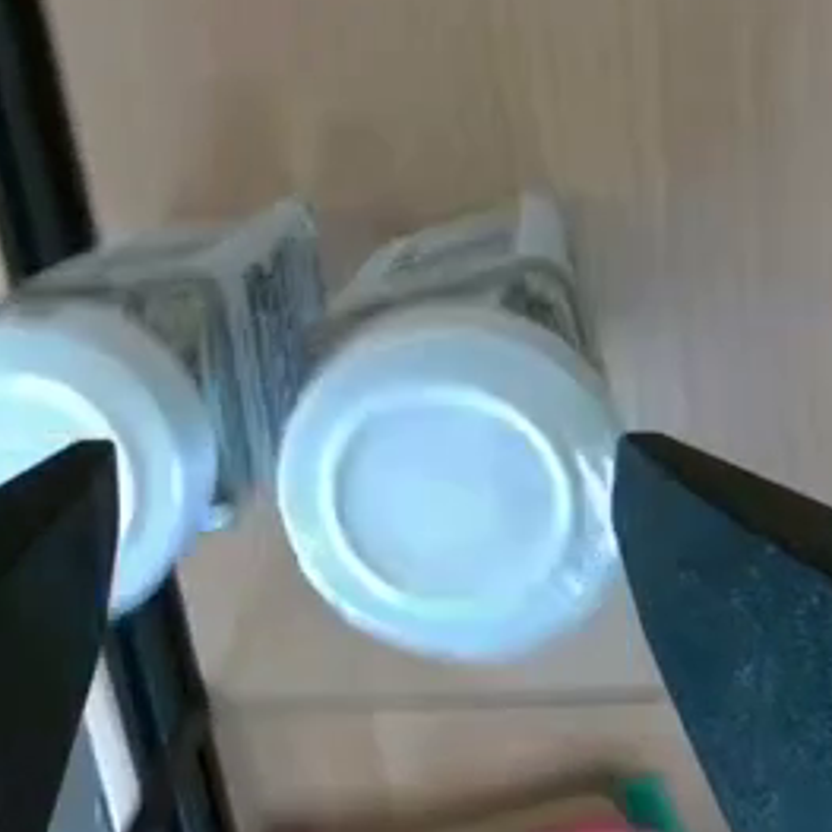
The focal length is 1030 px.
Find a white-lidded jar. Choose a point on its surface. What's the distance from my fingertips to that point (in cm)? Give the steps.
Where the fingertips would meet: at (374, 478), depth ~ 11.0 cm
White-lidded jar: at (450, 431), depth ~ 12.6 cm
Forward = object depth - fingertip depth = 12.6 - 11.0 = 1.6 cm
Right of the fingertips ~ 1.1 cm
Down from the fingertips ~ -0.3 cm
Straight-line distance = sqrt(forward**2 + right**2 + down**2) = sqrt(1.6**2 + 1.1**2 + (-0.3)**2) = 2.0 cm
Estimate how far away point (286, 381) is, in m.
0.190
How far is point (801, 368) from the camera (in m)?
0.216
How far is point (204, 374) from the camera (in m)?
0.151
